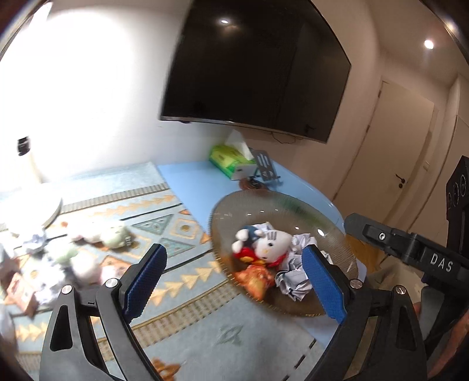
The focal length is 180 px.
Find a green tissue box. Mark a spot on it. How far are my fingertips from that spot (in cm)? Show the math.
Where the fingertips would meet: at (232, 242), depth ≈ 13.1 cm
Green tissue box: at (231, 160), depth ≈ 52.4 cm
Ahead = object depth - fingertip depth = 52.4 - 13.1 = 39.3 cm
Right of the fingertips ≈ -0.3 cm
Down from the fingertips ≈ -13.9 cm
Distance = √(ahead² + right² + down²) = √(39.3² + (-0.3)² + (-13.9)²) = 41.7 cm
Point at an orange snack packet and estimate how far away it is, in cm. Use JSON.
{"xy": [253, 280], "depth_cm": 22.0}
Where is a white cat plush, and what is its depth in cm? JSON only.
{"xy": [273, 243], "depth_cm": 26.0}
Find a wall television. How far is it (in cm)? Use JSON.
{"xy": [254, 67], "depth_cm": 37.5}
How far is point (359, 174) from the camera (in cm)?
192.2
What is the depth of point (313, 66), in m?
0.502
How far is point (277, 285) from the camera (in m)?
0.252
